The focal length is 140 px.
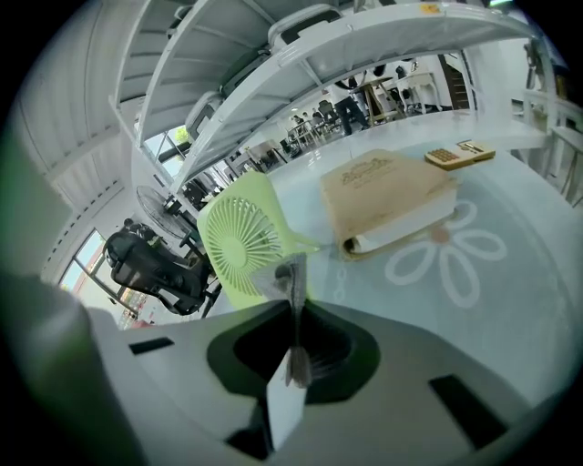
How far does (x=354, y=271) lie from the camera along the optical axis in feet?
0.494

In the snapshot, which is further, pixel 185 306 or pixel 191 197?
pixel 191 197

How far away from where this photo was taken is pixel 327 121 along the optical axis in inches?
150.76

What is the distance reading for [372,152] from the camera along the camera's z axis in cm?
25.3

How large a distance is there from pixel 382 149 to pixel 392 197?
7.13 inches

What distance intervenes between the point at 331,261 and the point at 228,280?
0.140 m

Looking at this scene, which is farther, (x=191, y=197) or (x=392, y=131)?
(x=191, y=197)

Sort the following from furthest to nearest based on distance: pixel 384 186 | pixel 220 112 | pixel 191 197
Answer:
pixel 191 197 > pixel 220 112 > pixel 384 186

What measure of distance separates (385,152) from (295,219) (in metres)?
0.242

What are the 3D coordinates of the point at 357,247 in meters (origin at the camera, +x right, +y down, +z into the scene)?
(0.071, 0.019, 0.149)

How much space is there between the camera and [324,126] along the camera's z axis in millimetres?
3744

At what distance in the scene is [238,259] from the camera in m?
0.144

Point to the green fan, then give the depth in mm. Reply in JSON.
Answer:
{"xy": [241, 241], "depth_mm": 136}

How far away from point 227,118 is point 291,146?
159.58 inches

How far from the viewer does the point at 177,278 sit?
79.7cm

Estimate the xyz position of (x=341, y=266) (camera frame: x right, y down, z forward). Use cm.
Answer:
(5.7, 4.6, 16.7)

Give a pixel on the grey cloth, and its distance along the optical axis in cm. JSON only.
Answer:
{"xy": [291, 278], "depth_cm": 10.1}

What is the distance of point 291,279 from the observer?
10.1cm

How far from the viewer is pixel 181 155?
11.039 feet
